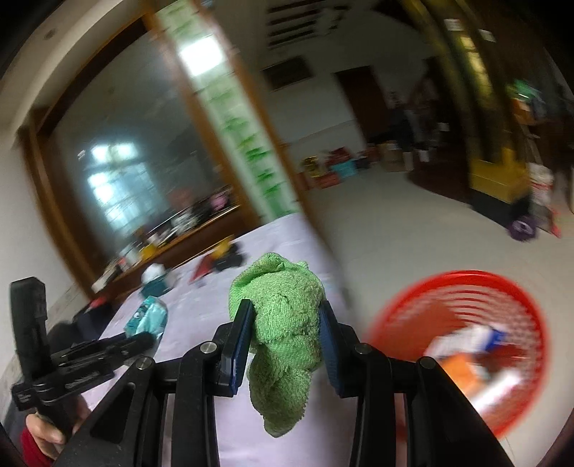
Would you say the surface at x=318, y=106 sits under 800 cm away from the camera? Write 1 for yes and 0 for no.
1
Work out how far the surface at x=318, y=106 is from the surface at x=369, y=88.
~125.3 cm
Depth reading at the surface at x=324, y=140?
~395.3 cm
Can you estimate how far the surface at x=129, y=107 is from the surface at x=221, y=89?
~55.6 cm
